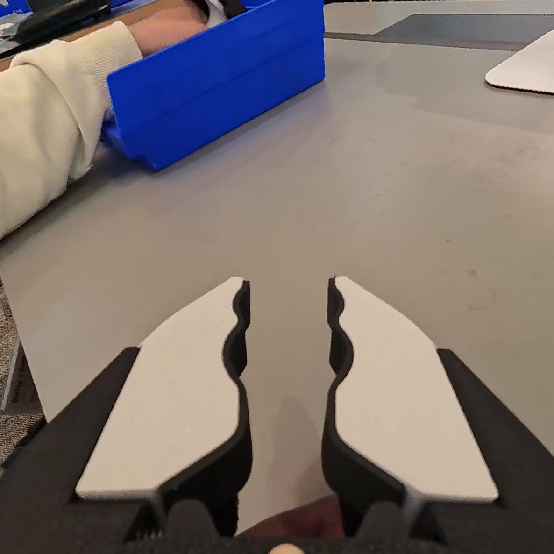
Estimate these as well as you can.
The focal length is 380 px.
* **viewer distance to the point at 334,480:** 7.1 cm.
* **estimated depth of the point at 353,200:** 31.2 cm.
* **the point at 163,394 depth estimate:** 7.9 cm.
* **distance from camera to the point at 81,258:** 34.7 cm.
